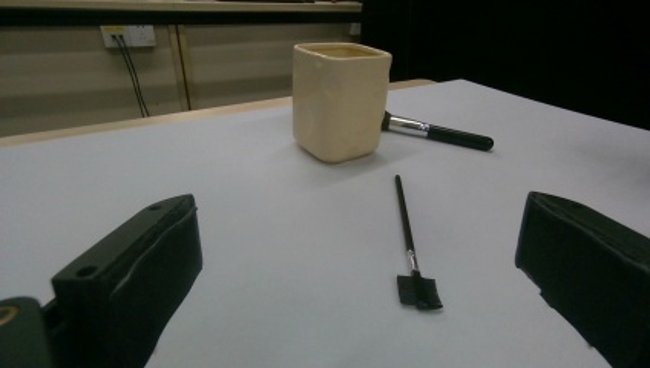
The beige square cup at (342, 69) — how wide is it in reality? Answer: 9.6cm or so.
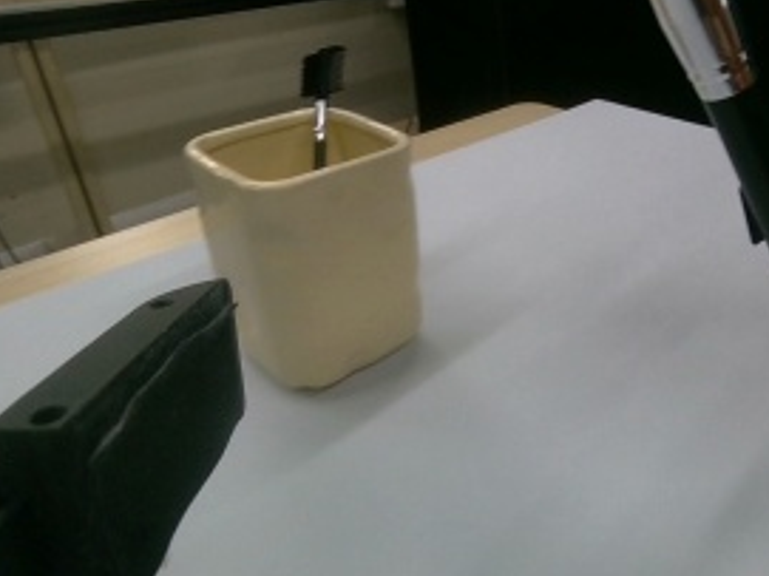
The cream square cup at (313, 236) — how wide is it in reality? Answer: 9.3cm or so.
